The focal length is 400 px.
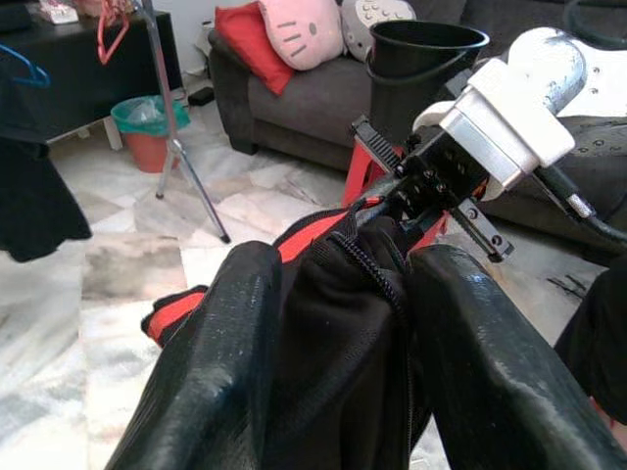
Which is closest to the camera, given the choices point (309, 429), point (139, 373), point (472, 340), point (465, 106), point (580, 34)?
point (472, 340)

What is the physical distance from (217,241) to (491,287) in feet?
3.965

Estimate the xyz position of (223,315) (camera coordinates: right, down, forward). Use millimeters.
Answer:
(-15, 13, 64)

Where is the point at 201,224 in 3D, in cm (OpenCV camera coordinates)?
(-37.2, -3.6, 127.5)

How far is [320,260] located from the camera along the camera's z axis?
0.101m

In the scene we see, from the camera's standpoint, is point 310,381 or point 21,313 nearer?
point 310,381

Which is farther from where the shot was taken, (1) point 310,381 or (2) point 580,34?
(2) point 580,34

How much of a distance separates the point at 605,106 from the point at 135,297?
1082mm

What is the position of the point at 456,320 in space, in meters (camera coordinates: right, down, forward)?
(0.024, 0.015, 0.069)

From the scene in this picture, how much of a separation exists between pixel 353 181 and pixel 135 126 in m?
0.772

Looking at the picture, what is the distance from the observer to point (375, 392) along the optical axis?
3.73 inches

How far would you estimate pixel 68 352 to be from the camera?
0.939 meters

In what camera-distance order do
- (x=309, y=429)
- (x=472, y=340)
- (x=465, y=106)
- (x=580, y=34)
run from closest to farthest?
(x=472, y=340) < (x=309, y=429) < (x=465, y=106) < (x=580, y=34)

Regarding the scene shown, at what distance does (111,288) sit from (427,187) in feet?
3.528

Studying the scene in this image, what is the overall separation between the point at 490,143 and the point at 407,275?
0.078 meters

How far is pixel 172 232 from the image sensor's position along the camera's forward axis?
123.6 centimetres

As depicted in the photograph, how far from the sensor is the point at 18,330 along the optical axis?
964 mm

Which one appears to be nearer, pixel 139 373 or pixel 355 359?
pixel 355 359

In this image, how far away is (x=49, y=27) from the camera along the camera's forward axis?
4.215ft

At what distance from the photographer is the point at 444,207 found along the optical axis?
0.208m

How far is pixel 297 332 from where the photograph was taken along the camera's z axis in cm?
10.1

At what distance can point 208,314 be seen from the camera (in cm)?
6.5

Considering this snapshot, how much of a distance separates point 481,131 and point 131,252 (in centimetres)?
118.5
